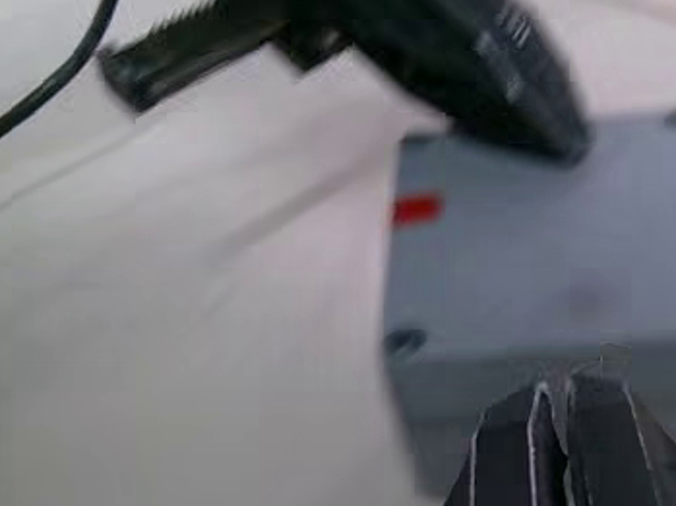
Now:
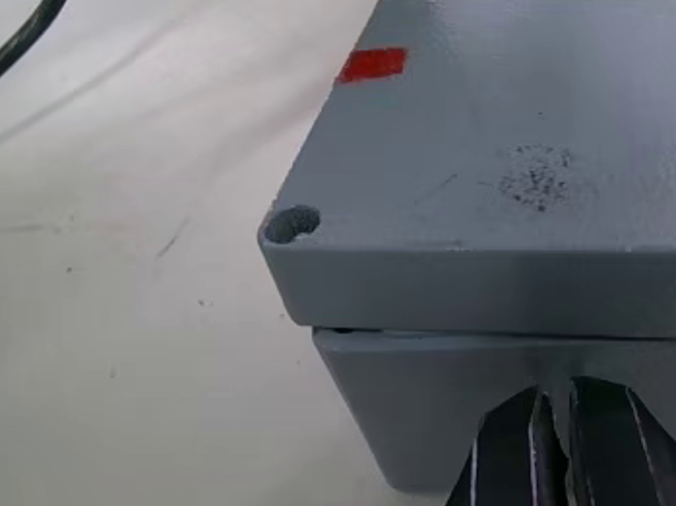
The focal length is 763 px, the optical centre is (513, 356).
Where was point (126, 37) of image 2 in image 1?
[143, 133]
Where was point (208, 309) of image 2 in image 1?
[232, 370]
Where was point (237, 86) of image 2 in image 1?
[244, 181]
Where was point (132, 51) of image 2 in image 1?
[149, 145]
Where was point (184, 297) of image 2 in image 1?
[211, 360]
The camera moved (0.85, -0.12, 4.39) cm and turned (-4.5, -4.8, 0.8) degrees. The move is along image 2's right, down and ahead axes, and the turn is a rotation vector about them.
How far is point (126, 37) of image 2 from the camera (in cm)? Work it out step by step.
Match in image 1: (143, 133)
Lens distortion: too large to triangulate
Depth by eye ≈ 24.3 cm
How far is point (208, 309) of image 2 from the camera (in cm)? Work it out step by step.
Match in image 1: (232, 370)
Lens distortion: small
Without the rotation = (232, 370) rotated by (4.5, 4.8, -0.8) degrees = (302, 314)
Shift in x = 302 − 208 = 94 px
Pixels from centre = 302 − 513 = -211 px
Depth = (focal length × move right − pixels from centre × move ahead) ÷ shift = (763 × 0.85 − (-211) × 4.39) ÷ 94 = (648.55 − (-926.29)) ÷ 94 = 1574.84 ÷ 94 = 16.8 cm
